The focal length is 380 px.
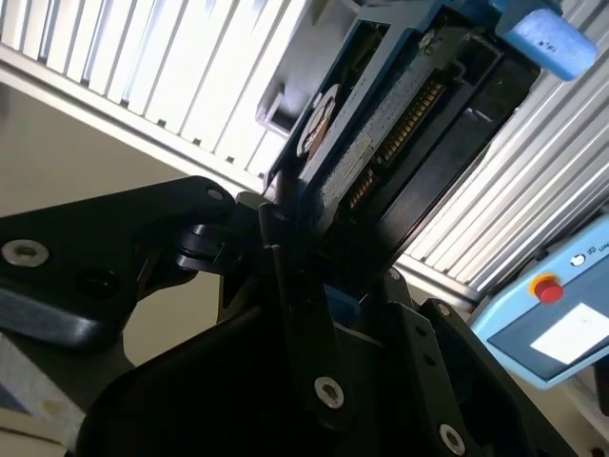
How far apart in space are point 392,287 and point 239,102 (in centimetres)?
31.8

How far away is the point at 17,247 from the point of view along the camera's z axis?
67 mm

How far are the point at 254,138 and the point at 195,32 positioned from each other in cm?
11.4

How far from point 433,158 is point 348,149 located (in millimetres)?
36

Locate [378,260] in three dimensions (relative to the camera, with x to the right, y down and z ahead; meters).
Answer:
(0.023, 0.010, 0.116)

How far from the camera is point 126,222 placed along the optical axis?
0.278ft

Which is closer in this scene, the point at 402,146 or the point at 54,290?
the point at 54,290

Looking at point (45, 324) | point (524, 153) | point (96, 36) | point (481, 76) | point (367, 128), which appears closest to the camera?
point (45, 324)

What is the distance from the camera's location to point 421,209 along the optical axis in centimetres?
10.8

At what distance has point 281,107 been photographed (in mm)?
379

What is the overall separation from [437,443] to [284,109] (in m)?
0.353

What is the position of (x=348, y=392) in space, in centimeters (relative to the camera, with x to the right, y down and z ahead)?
(0.8, 3.0, 6.9)

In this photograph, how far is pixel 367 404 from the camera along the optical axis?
7.8 centimetres

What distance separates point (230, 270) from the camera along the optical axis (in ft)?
0.367

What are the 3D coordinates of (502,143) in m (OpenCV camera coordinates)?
(0.221, -0.092, 0.412)

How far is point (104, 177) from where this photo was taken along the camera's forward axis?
1237 millimetres

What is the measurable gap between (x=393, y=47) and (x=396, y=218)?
2.34 inches

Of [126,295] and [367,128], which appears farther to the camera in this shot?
[367,128]

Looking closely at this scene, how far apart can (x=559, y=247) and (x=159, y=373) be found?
1.697 ft

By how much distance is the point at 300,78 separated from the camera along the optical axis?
36.6cm

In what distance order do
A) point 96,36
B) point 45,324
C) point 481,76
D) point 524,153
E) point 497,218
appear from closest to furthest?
point 45,324
point 481,76
point 96,36
point 524,153
point 497,218

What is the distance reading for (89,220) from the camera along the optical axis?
3.16 inches
